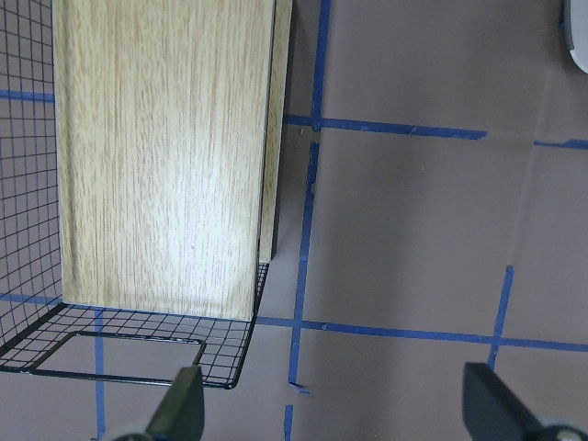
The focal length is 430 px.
* **the point at [118, 257] z distance from camera (mm):** 370
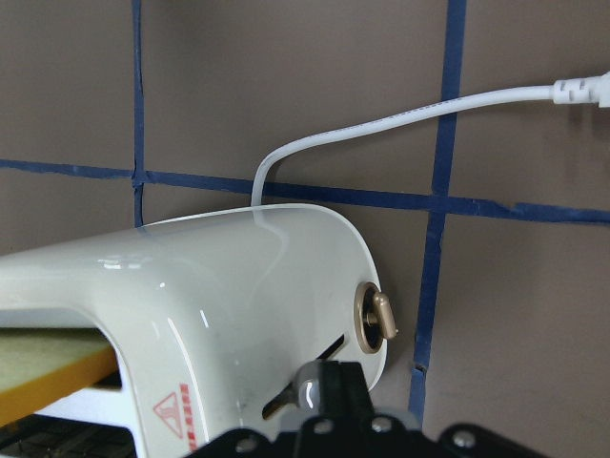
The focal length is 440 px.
* **the point at [360, 435] z distance from camera (mm):** 111
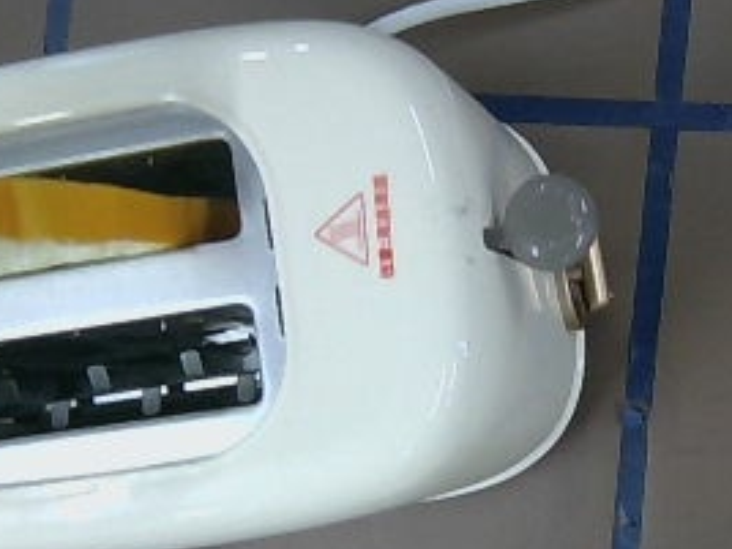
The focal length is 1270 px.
* **the point at [389, 105] z distance from camera (mm):** 310
